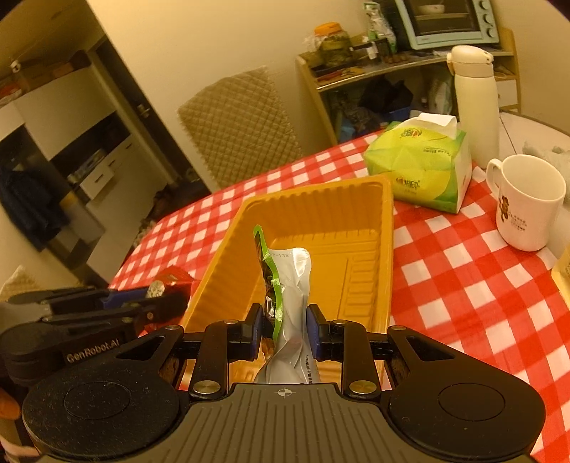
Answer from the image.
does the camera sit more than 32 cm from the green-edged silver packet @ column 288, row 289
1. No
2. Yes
1. No
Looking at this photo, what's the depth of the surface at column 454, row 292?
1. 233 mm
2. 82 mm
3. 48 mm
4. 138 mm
1. 233 mm
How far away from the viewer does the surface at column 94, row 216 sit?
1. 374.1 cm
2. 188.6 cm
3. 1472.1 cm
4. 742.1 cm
2. 188.6 cm
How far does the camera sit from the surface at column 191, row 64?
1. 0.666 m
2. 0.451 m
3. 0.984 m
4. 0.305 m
3. 0.984 m
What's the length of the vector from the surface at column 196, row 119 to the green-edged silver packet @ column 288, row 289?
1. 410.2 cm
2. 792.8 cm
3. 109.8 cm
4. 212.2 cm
3. 109.8 cm
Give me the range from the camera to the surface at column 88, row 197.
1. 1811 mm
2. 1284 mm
1. 1811 mm
